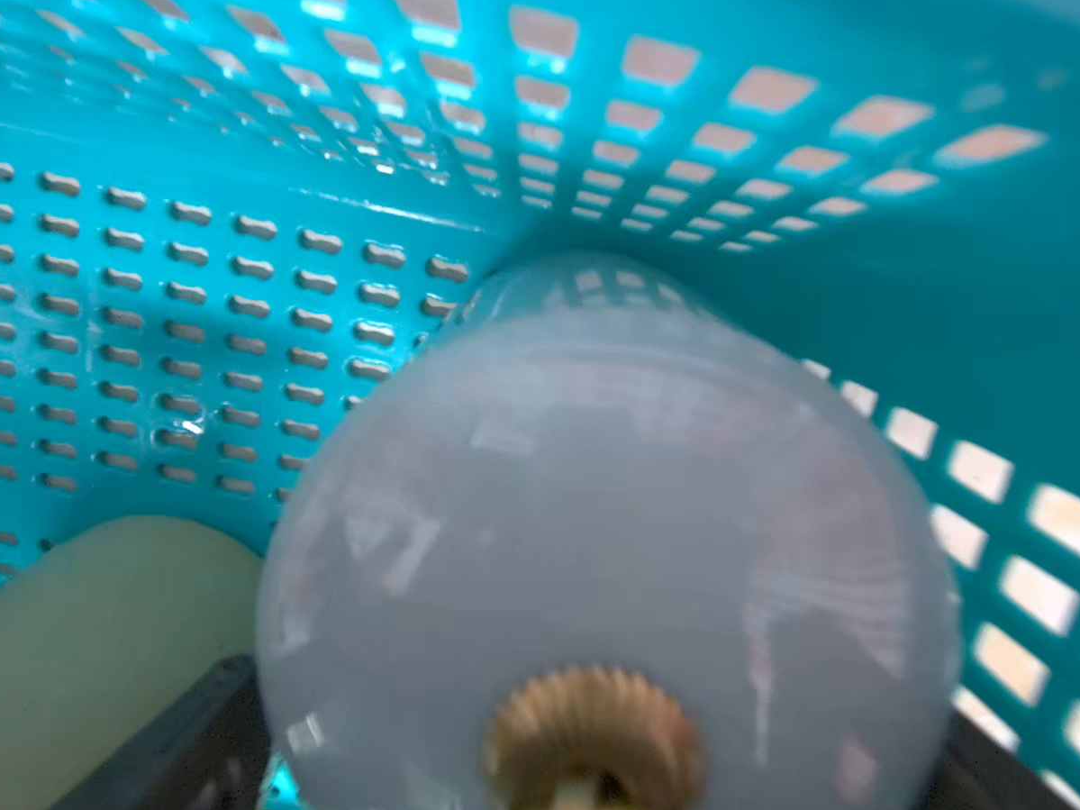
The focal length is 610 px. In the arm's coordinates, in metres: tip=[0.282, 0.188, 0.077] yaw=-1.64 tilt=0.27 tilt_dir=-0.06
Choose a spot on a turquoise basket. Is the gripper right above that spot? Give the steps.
Turquoise basket: at (99, 186)
Spot straight below the gripper: (549, 514)
Offset right in the picture ≈ -0.106 m
Offset up in the picture ≈ 0.077 m
Picture right, in the arm's axes = (cos(yaw), sin(yaw)) = (cos(-1.64), sin(-1.64)) = (-0.069, -0.998)
Picture up, in the arm's axes = (-sin(yaw), cos(yaw)) = (0.998, -0.069)
Move = offset right × picture right + offset up × picture up = -0.106 × (-0.069, -0.998) + 0.077 × (0.998, -0.069) = (0.084, 0.100) m
Target = tip + move = (0.282, 0.188) + (0.084, 0.100) = (0.366, 0.288) m
Distance to move = √(0.084² + 0.100²) = 0.131 m
Lined up (within 0.02 m)? 0.131 ≥ 0.02, so no
